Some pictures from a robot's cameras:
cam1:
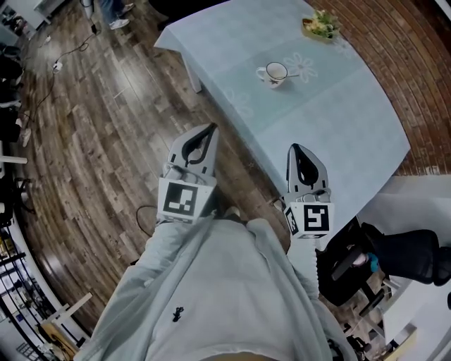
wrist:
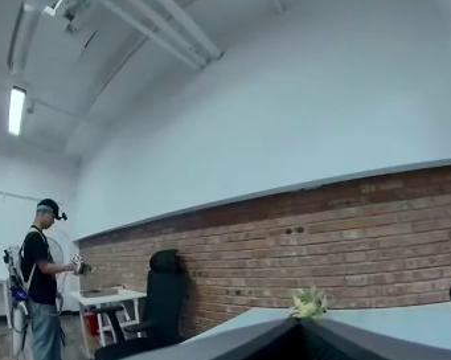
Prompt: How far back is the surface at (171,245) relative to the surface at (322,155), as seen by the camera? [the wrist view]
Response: 0.79 meters.

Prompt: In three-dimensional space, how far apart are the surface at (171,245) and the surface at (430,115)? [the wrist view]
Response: 1.97 meters.

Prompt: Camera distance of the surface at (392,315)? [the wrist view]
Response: 0.49 meters.

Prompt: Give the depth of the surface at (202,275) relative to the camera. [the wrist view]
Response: 1.38 meters.

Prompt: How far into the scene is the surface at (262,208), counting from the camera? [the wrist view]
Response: 1.21 meters.

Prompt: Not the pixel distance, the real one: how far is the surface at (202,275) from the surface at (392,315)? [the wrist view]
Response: 1.23 meters.

